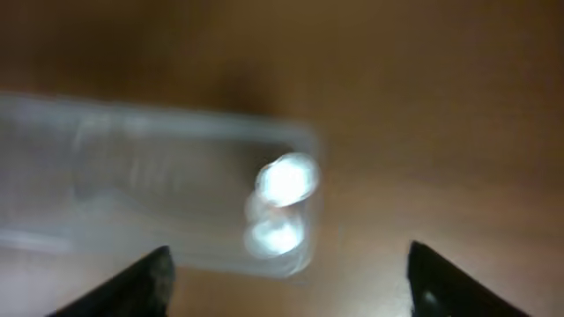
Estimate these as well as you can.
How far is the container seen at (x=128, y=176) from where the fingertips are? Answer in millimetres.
322
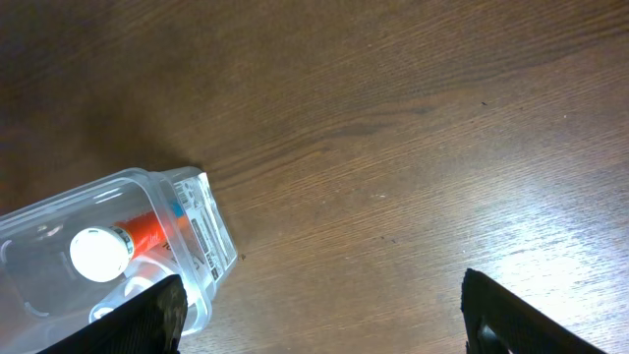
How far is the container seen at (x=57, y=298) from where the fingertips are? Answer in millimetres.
431
